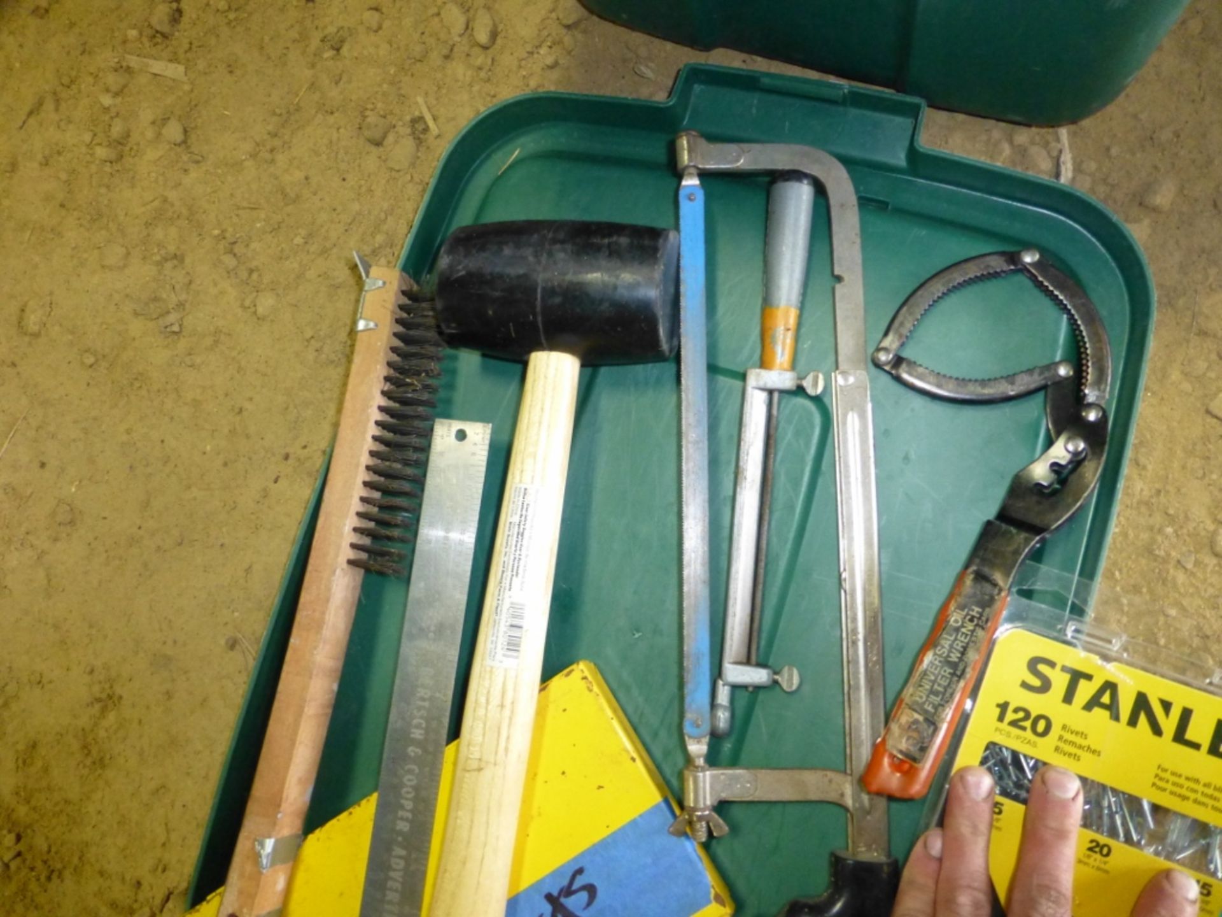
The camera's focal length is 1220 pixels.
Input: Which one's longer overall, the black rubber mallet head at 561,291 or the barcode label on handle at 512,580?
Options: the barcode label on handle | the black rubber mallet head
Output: the black rubber mallet head
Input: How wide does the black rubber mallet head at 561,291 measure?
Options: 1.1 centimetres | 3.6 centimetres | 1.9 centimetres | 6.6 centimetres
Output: 6.6 centimetres
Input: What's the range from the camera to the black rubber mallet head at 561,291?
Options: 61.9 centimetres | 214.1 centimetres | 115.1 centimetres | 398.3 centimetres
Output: 61.9 centimetres
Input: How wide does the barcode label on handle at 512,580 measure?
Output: 1.6 centimetres
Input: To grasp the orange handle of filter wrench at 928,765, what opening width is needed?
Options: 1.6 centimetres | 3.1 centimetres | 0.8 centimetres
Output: 3.1 centimetres
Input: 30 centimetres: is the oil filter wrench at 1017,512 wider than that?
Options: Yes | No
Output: No
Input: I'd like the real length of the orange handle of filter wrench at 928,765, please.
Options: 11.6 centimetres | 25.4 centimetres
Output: 11.6 centimetres
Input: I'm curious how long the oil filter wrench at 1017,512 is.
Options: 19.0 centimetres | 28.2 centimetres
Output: 28.2 centimetres
